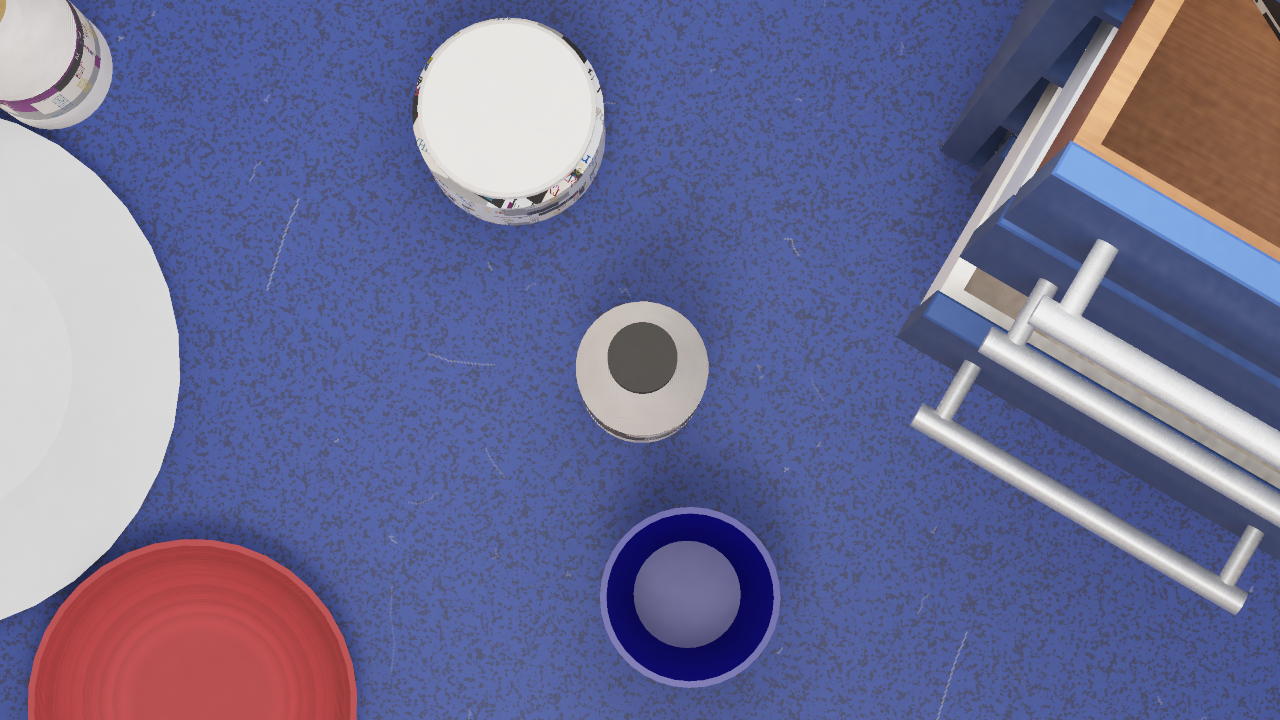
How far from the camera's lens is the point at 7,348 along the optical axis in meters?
1.764

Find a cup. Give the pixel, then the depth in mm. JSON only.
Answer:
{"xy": [690, 597], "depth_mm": 1758}

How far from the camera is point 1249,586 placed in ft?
5.784

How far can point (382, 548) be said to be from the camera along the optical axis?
5.786ft

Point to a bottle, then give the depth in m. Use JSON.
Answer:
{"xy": [642, 371], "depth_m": 1.537}

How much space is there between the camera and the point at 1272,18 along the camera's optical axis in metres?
1.245

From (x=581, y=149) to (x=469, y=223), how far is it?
0.426 ft

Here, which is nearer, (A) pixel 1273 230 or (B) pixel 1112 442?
(A) pixel 1273 230

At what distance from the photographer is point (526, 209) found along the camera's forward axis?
1.689 metres

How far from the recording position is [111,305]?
1758 millimetres

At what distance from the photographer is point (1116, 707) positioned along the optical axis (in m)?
1.760

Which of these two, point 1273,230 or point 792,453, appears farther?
point 792,453

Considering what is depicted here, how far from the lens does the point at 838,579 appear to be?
1763 mm

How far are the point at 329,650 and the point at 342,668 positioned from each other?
1.3cm

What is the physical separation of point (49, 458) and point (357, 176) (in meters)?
0.204

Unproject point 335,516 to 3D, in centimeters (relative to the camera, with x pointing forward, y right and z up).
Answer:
(176.4, -14.9, -7.6)

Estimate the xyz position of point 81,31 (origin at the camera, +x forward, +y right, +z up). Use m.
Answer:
(1.677, -0.259, 0.152)

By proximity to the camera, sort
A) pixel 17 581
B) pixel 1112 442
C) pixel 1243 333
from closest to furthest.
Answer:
1. pixel 1243 333
2. pixel 1112 442
3. pixel 17 581

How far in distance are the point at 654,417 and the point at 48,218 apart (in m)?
0.344
